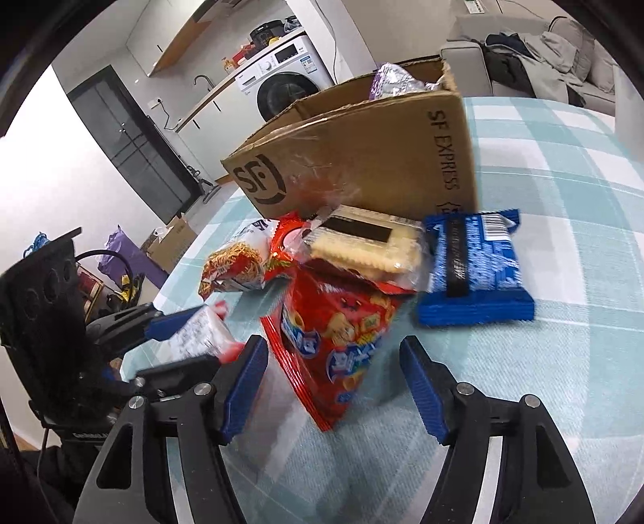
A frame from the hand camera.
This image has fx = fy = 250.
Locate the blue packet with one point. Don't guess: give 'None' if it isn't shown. (475, 270)
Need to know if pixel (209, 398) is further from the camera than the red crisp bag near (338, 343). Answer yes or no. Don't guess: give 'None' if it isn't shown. no
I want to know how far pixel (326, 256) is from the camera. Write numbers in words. fifteen centimetres
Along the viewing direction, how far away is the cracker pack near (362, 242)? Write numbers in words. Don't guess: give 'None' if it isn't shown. fifteen centimetres
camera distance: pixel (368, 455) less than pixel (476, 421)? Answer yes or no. no
